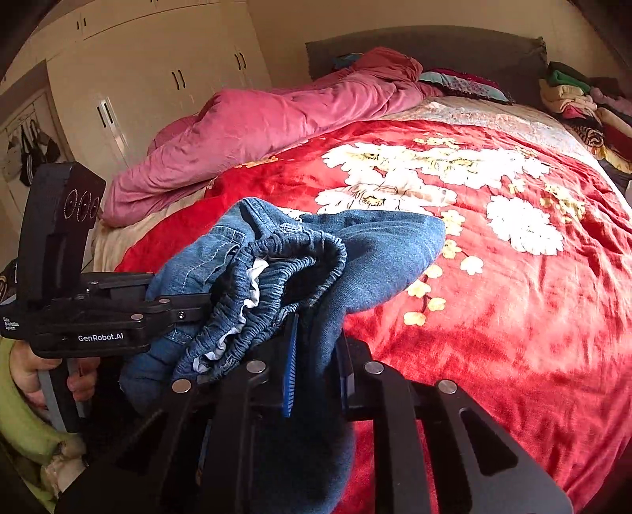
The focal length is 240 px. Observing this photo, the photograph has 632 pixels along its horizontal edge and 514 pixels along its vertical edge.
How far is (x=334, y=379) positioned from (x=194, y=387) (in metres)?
0.05

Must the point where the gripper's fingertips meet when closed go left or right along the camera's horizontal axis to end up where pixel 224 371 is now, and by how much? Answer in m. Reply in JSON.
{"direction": "left", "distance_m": 0.043}

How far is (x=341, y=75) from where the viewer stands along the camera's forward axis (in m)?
1.26

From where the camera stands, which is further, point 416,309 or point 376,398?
point 416,309

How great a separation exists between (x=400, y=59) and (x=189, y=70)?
6.375ft

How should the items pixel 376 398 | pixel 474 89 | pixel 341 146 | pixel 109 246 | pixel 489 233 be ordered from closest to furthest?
pixel 376 398 → pixel 489 233 → pixel 341 146 → pixel 109 246 → pixel 474 89

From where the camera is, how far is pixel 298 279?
0.13 meters

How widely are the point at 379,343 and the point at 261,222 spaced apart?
4.65 inches

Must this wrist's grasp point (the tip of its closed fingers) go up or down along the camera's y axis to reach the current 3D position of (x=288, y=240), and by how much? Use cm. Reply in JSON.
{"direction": "up", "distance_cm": 4.7}

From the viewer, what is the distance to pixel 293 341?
0.308ft

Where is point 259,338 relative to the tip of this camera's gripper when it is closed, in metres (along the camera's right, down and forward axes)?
(-0.027, 0.000, -0.021)

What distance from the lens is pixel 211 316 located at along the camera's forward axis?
0.391 feet

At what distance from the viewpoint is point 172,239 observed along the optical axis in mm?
347

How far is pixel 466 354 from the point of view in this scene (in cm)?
12.9

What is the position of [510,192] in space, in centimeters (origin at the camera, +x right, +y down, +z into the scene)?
(26.7, -9.2, 23.9)

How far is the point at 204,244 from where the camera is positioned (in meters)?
0.16

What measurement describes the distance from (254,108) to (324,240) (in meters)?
0.52

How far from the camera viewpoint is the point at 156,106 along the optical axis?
5.014 ft

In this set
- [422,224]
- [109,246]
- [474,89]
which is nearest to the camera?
[422,224]

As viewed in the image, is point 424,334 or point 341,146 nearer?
point 424,334

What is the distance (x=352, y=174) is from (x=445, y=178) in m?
0.14

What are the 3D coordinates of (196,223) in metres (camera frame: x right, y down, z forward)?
(-0.188, -0.059, 0.356)

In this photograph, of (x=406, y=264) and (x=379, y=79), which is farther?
(x=379, y=79)

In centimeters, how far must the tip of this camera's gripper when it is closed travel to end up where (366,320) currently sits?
5.1

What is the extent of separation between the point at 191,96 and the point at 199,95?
92 millimetres

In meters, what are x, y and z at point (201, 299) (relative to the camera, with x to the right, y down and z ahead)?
(-0.065, 0.023, 0.129)

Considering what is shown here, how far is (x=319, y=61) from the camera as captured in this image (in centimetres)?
173.1
